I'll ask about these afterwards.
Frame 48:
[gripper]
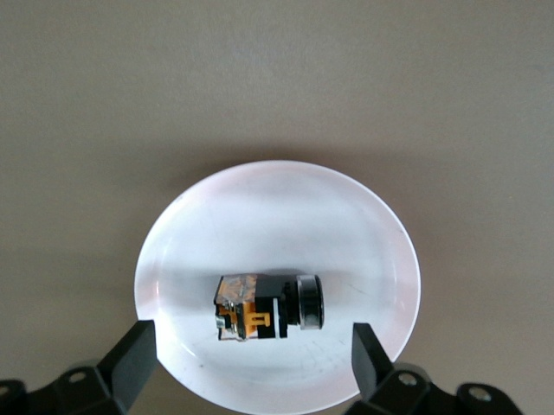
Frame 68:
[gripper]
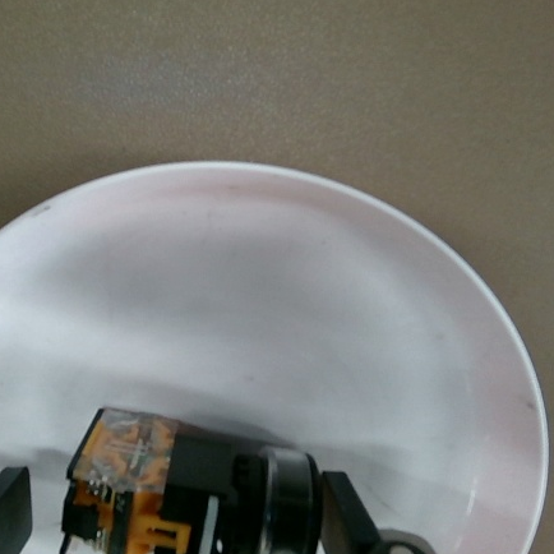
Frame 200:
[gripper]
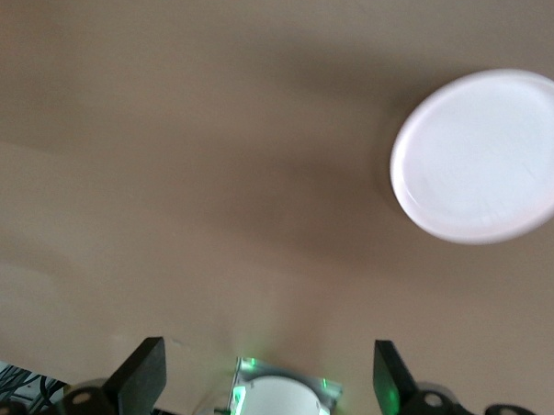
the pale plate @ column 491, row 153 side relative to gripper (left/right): Right
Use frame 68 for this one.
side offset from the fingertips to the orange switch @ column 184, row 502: 0.003 metres right
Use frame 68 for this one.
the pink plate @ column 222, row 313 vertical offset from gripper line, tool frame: 0.059 metres up
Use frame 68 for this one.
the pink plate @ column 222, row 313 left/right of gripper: Right
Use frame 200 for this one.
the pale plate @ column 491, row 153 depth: 0.374 metres
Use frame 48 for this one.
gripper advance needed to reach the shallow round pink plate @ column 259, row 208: 0.060 metres
